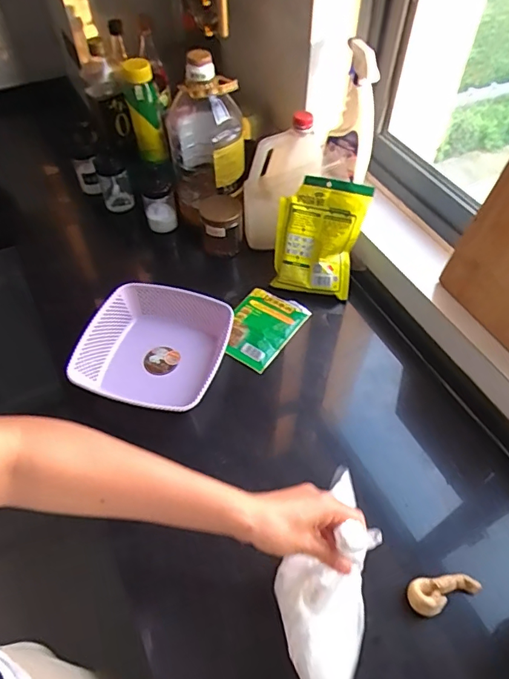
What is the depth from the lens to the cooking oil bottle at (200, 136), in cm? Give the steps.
Opposite edges: (199, 48), (193, 224)
True size parallel to the image plane ≈ 34.3 cm
Size in the image = √((199 - 193)² + (224 - 48)²) = 176 px
Focal length ≈ 460 px
Distance = focal length × true size / size in the image = 460 × 34.3 / 176 = 89.6 cm
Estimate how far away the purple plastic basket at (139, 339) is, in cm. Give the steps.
Opposite edges: (88, 323), (219, 366)
True size parallel to the image plane ≈ 23.7 cm
Size in the image = √((219 - 88)² + (366 - 323)²) = 138 px
Distance = focal length × true size / size in the image = 460 × 23.7 / 138 = 79.0 cm
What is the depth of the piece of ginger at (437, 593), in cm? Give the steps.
Opposite edges: (411, 609), (470, 576)
True size parallel to the image plane ≈ 8.6 cm
Size in the image = √((470 - 411)² + (609 - 576)²) = 68 px
Distance = focal length × true size / size in the image = 460 × 8.6 / 68 = 58.2 cm
